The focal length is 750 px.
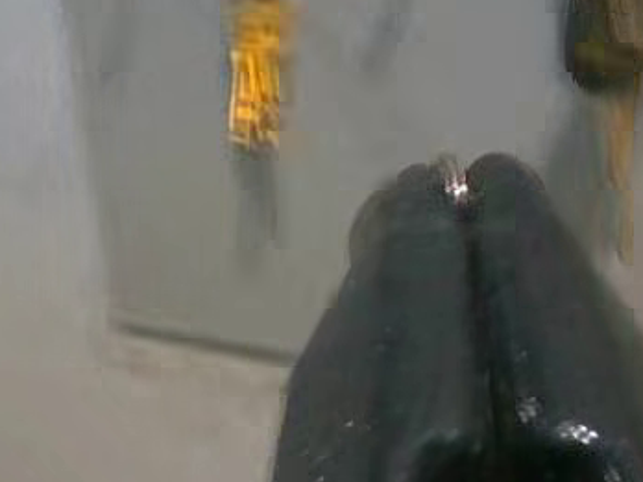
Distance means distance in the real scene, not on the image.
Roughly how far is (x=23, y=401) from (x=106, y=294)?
0.347 ft

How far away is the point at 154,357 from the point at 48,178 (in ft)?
0.316

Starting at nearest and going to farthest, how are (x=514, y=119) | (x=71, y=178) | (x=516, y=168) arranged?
(x=516, y=168), (x=514, y=119), (x=71, y=178)

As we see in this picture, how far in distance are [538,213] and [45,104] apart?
31.6 cm

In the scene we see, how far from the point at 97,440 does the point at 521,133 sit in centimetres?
28.0

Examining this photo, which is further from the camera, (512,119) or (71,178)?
(71,178)

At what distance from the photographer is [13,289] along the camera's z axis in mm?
408

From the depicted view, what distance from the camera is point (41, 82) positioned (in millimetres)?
349

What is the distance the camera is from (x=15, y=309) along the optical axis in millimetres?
412

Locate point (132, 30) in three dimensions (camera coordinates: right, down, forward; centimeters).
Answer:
(-7.6, -8.5, 30.5)

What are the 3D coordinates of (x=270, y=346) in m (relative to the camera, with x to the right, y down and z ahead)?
(-0.020, 0.042, 0.319)

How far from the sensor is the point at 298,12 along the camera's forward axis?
0.850ft

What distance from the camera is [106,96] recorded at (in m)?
0.326

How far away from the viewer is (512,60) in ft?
0.731

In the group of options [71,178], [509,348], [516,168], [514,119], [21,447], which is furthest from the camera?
[21,447]

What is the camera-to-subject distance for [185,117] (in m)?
0.304

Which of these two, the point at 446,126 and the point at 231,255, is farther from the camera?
the point at 231,255

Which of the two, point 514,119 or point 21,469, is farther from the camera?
point 21,469

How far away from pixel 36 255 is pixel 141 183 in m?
0.091

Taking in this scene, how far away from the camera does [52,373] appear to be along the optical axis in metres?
0.411

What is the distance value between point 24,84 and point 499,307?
1.095ft

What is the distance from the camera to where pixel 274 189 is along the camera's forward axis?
0.951 feet

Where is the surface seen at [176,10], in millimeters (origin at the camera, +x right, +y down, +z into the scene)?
(-56, -89, 290)
